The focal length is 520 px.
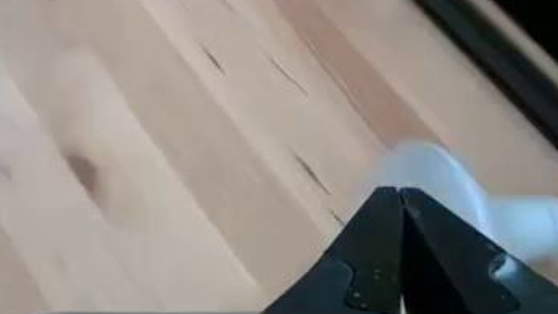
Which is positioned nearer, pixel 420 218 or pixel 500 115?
pixel 420 218

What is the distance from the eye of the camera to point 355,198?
0.267m

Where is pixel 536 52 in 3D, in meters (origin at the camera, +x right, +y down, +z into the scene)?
(0.143, -0.058, 0.272)

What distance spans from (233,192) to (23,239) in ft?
0.346

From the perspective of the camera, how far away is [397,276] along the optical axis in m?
0.068

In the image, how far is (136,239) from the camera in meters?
0.274

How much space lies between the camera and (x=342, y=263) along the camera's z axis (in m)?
0.071

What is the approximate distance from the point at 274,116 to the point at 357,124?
0.147ft

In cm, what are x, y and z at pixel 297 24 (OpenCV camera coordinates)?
(1.1, -7.7, 30.3)

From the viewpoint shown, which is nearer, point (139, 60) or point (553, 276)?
point (553, 276)

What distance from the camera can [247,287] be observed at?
10.22 inches

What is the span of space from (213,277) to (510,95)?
7.17 inches

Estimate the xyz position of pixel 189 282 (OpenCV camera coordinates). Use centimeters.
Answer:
(-4.1, 5.9, 26.3)

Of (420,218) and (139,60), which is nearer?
(420,218)

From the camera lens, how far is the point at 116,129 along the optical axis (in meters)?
0.296

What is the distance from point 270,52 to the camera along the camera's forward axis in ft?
0.981

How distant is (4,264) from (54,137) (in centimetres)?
6.7

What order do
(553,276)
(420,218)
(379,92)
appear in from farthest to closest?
(379,92) → (553,276) → (420,218)

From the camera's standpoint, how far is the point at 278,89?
0.291m

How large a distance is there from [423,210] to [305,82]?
0.207 m

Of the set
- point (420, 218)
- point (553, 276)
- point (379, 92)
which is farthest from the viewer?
point (379, 92)

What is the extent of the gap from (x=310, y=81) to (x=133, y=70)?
10.1cm

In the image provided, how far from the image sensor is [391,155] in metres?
0.269
